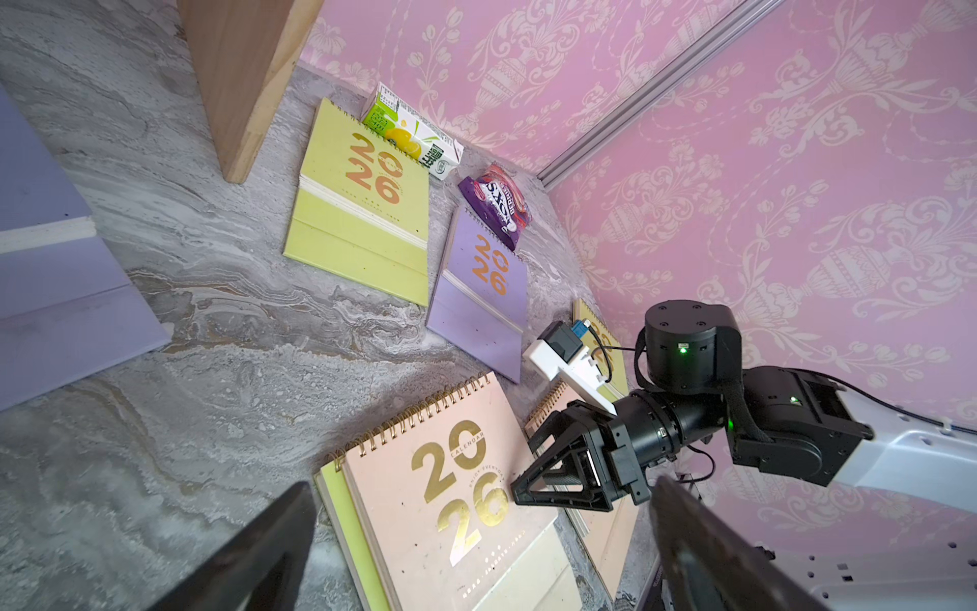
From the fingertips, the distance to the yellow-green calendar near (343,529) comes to seven inches.
